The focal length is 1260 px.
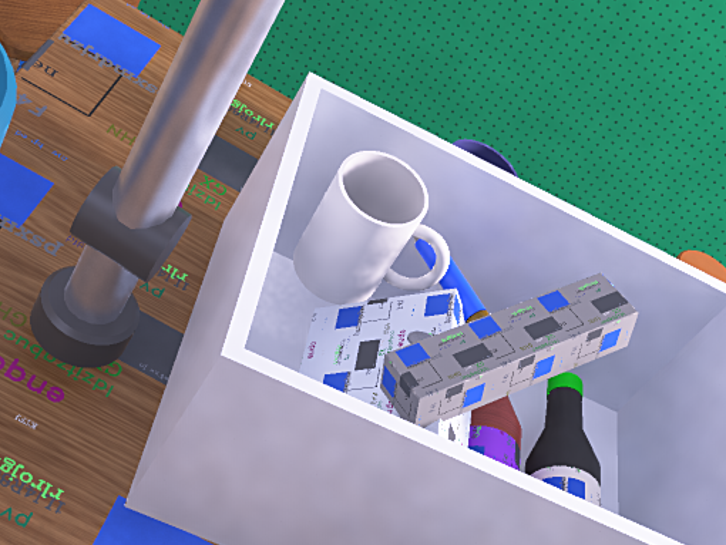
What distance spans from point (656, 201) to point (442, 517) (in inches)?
33.38

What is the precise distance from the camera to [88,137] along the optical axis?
40.99 inches

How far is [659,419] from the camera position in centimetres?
104.1

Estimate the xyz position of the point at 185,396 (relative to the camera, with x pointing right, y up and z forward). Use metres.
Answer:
(-0.110, -0.077, 0.783)

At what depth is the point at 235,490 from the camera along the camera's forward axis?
0.801 metres

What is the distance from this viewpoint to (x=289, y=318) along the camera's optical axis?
1.007 m

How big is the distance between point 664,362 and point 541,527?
333 mm

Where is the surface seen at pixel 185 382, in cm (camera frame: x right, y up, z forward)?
(-11.4, -7.1, 81.4)

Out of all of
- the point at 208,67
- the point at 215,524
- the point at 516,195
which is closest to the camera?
the point at 208,67

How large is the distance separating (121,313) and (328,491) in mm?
208

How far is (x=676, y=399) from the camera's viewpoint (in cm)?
102.9

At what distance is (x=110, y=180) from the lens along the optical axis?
0.810 meters

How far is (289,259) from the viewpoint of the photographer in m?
1.052

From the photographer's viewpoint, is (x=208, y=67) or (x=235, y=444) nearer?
(x=208, y=67)

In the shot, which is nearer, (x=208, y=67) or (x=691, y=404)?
(x=208, y=67)

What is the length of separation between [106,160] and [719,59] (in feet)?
2.400

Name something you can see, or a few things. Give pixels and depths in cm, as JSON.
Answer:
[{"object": "box", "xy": [507, 350], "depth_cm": 83.7}, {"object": "mug", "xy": [359, 242], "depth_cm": 89.5}]

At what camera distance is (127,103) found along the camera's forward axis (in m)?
1.091
